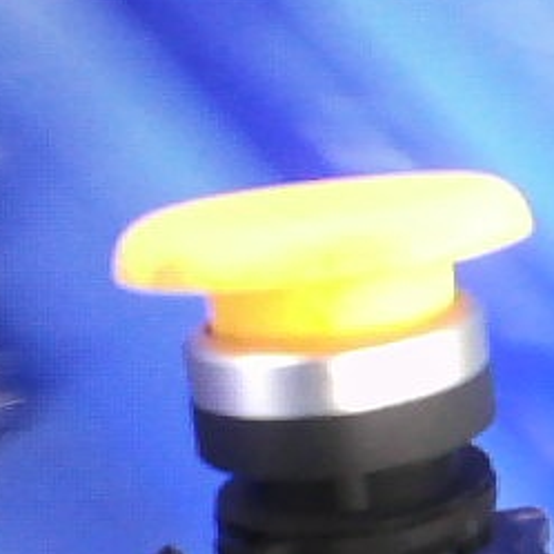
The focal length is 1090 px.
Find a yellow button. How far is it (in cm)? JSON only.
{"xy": [328, 263], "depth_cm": 9.3}
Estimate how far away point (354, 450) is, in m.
0.10
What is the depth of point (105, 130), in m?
0.19
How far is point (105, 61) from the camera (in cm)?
19.0
